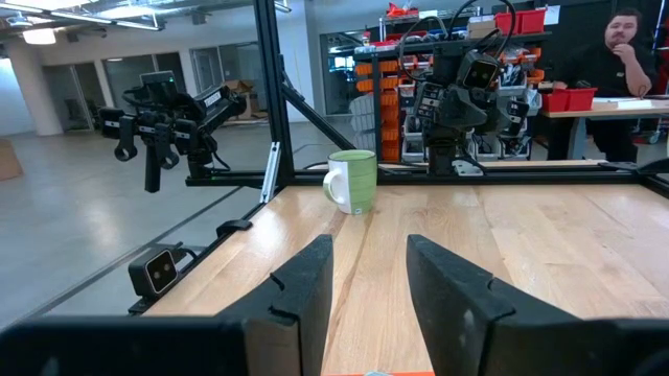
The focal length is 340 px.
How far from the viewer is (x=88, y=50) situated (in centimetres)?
513.2

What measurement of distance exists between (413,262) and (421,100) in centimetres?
48.1

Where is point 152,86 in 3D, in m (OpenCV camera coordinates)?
(-0.396, -0.225, 0.723)

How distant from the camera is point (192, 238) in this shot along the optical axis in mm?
2539

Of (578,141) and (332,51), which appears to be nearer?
(578,141)

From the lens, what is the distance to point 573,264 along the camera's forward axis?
1.349ft

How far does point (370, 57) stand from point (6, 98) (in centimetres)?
567.5

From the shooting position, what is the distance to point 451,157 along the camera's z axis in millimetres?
723

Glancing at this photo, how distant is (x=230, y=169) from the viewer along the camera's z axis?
0.889 metres

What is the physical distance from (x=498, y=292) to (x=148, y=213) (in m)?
3.461

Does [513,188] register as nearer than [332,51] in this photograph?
Yes

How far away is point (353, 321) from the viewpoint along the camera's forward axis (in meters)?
0.351

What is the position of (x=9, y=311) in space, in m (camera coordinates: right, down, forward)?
(-1.764, 0.654, 1.817)

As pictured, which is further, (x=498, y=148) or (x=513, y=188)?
(x=498, y=148)

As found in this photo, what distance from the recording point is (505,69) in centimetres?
200.0

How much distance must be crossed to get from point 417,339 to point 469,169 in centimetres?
50.5

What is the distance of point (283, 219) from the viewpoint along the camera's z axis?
617 mm
